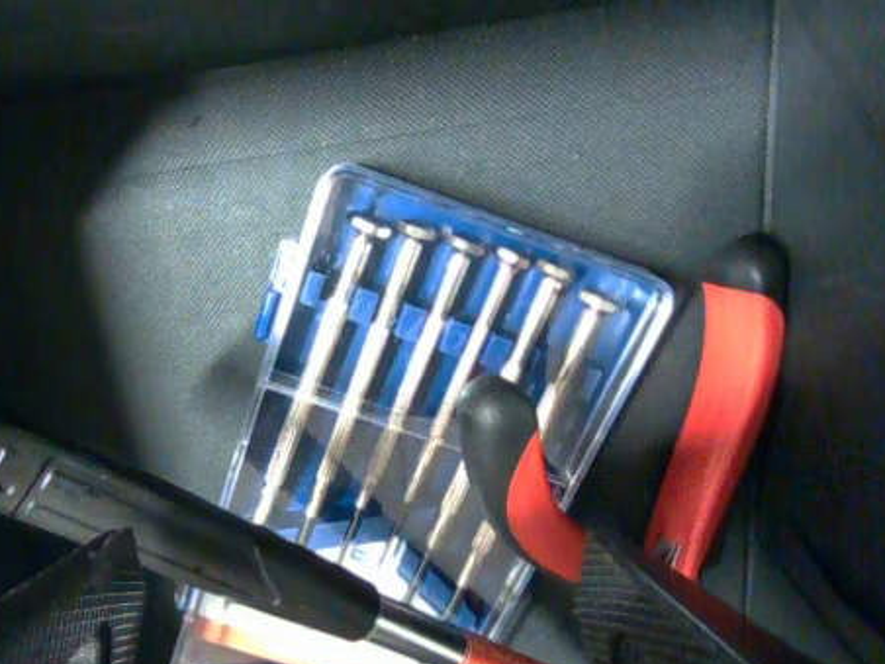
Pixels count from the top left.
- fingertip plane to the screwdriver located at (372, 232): 6.1 centimeters.
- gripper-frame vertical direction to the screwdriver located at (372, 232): Up.
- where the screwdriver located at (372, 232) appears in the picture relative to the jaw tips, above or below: Above.
